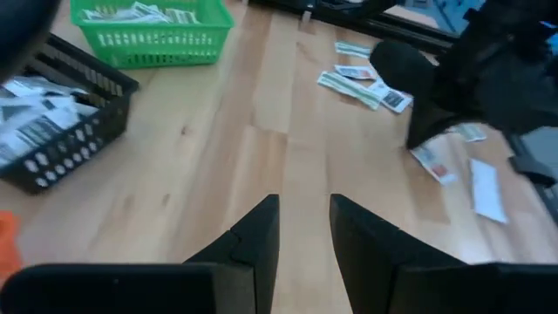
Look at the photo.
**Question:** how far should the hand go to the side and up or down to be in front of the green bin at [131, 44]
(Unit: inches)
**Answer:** Left 6.5 inches and up 2.7 inches

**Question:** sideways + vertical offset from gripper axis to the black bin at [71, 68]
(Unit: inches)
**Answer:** Left 7.7 inches and up 1.8 inches

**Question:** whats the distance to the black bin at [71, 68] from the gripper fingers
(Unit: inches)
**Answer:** Approx. 10.1 inches

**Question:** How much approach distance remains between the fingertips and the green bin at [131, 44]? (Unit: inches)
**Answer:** Approx. 8.4 inches

